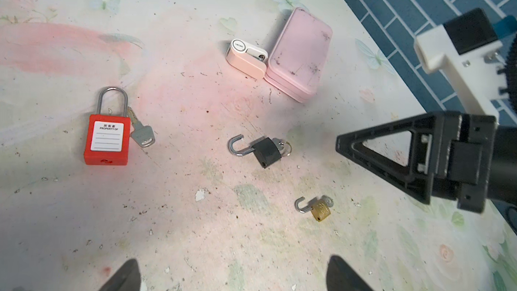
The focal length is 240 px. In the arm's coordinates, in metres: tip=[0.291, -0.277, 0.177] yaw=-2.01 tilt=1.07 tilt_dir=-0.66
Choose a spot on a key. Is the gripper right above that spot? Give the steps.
Key: pixel (142, 136)
Going straight down, the gripper lands at: (161, 284)
Offset right in the picture: about -0.041 m
Offset up in the picture: about 0.135 m
Picture right, in the arm's axes = (cos(yaw), sin(yaw)) = (cos(-2.01), sin(-2.01)) = (-0.425, -0.905)
Picture up, in the arm's axes = (-sin(yaw), cos(yaw)) = (0.905, -0.425)
Move = offset right * picture right + offset up * picture up = -0.041 * (-0.425, -0.905) + 0.135 * (0.905, -0.425) = (0.140, -0.020) m
Goal = tip + move = (0.291, -0.277) + (0.140, -0.020) = (0.431, -0.297) m
Distance to move = sqrt(0.140^2 + (-0.020)^2) = 0.141 m
Lined up (within 0.02 m)? 0.141 >= 0.02, so no
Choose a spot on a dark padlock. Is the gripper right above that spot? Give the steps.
Dark padlock: pixel (269, 149)
Going straight down, the gripper lands at: (161, 284)
Offset right in the picture: about 0.116 m
Offset up in the picture: about 0.139 m
Picture right, in the arm's axes = (cos(yaw), sin(yaw)) = (cos(-2.01), sin(-2.01)) = (-0.425, -0.905)
Picture up, in the arm's axes = (-sin(yaw), cos(yaw)) = (0.905, -0.425)
Move = offset right * picture right + offset up * picture up = 0.116 * (-0.425, -0.905) + 0.139 * (0.905, -0.425) = (0.076, -0.164) m
Goal = tip + move = (0.291, -0.277) + (0.076, -0.164) = (0.367, -0.441) m
Distance to move = sqrt(0.076^2 + (-0.164)^2) = 0.181 m
Lined up (within 0.02 m)? 0.181 >= 0.02, so no
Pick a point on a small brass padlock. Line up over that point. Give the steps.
Small brass padlock: pixel (320, 205)
Going straight down, the gripper lands at: (161, 284)
Offset right in the picture: about 0.186 m
Offset up in the picture: about 0.080 m
Picture right, in the arm's axes = (cos(yaw), sin(yaw)) = (cos(-2.01), sin(-2.01)) = (-0.425, -0.905)
Picture up, in the arm's axes = (-sin(yaw), cos(yaw)) = (0.905, -0.425)
Move = offset right * picture right + offset up * picture up = 0.186 * (-0.425, -0.905) + 0.080 * (0.905, -0.425) = (-0.007, -0.202) m
Goal = tip + move = (0.291, -0.277) + (-0.007, -0.202) = (0.284, -0.479) m
Distance to move = sqrt((-0.007)^2 + (-0.202)^2) = 0.202 m
Already lined up (within 0.02 m)? 0.202 >= 0.02, so no
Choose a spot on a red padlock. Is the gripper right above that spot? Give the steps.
Red padlock: pixel (108, 128)
Going straight down, the gripper lands at: (161, 284)
Offset right in the picture: about -0.076 m
Offset up in the picture: about 0.128 m
Picture right, in the arm's axes = (cos(yaw), sin(yaw)) = (cos(-2.01), sin(-2.01)) = (-0.425, -0.905)
Picture up, in the arm's axes = (-sin(yaw), cos(yaw)) = (0.905, -0.425)
Move = offset right * picture right + offset up * picture up = -0.076 * (-0.425, -0.905) + 0.128 * (0.905, -0.425) = (0.148, 0.014) m
Goal = tip + move = (0.291, -0.277) + (0.148, 0.014) = (0.439, -0.263) m
Distance to move = sqrt(0.148^2 + 0.014^2) = 0.149 m
Lined up (within 0.02 m)? 0.149 >= 0.02, so no
